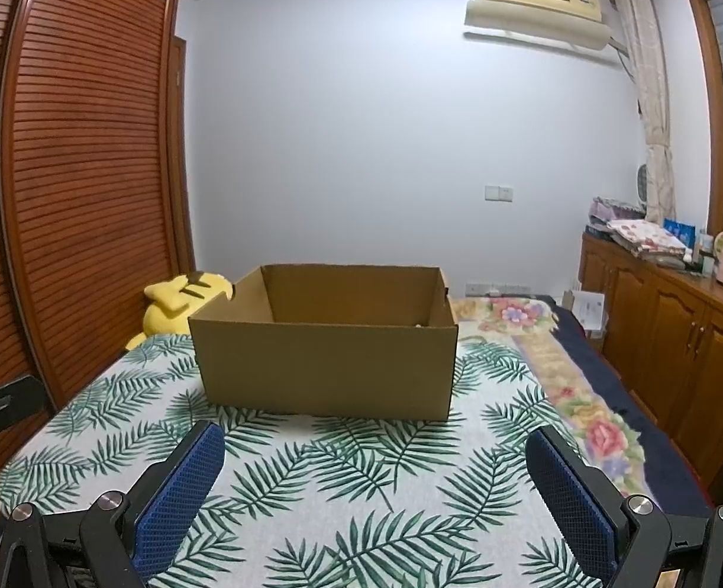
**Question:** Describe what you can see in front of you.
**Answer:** An open cardboard box sits on a white cloth with green leaf prints in a bedroom-like room, with a yellow plush-looking item behind it, slatted reddish-brown doors on the left and a wooden cabinet on the right.

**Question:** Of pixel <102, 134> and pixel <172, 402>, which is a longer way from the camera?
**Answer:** pixel <102, 134>

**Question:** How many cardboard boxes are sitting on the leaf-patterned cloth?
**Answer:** There is one.

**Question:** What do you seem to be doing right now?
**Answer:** I seem to be getting ready to handle something in or around the cardboard box, though the exact task isn't clear.

